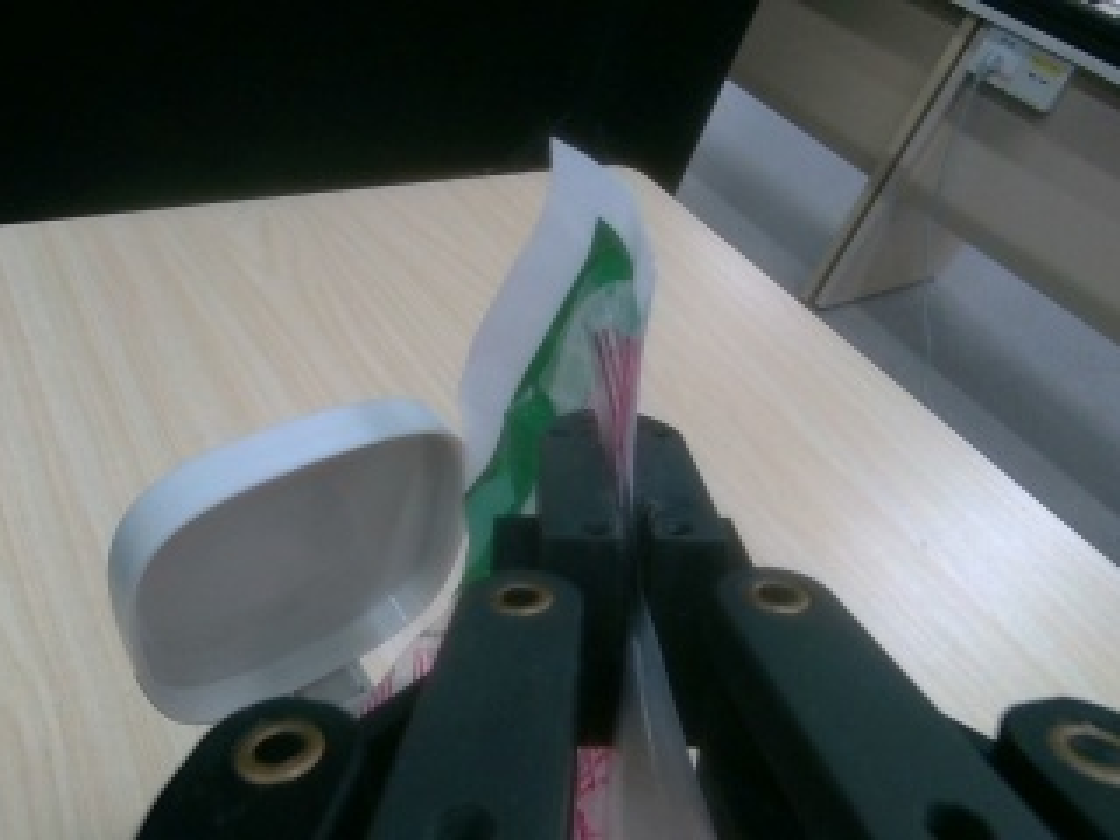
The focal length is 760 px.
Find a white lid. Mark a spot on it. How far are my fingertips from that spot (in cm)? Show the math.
Where the fingertips would meet: pixel (591, 464), depth ≈ 11.2 cm
White lid: pixel (288, 547), depth ≈ 15.2 cm
Forward = object depth - fingertip depth = 15.2 - 11.2 = 4.0 cm
Right of the fingertips ≈ -5.7 cm
Down from the fingertips ≈ 1.9 cm
Total distance = sqrt(forward^2 + right^2 + down^2) = sqrt(4.0^2 + (-5.7)^2 + 1.9^2) = 7.2 cm
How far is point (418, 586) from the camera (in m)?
0.191
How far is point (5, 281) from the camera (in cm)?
39.2
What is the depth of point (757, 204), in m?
2.150
